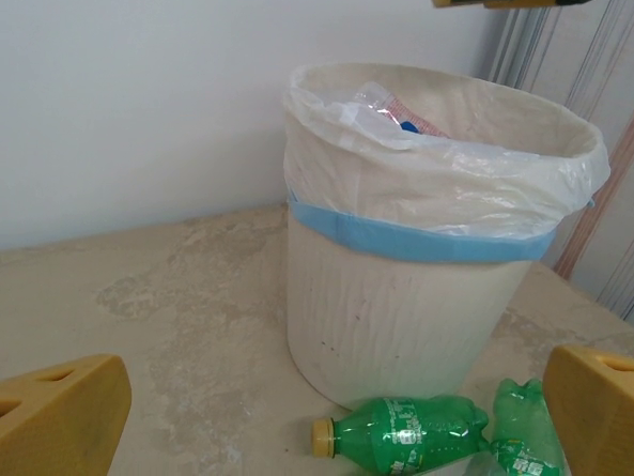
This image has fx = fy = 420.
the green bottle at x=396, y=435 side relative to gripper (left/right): right
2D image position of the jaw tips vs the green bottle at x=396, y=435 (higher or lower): higher
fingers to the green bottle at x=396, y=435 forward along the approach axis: 17 centimetres
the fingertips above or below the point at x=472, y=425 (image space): above
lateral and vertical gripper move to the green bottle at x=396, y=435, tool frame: right: 5 centimetres; down: 25 centimetres
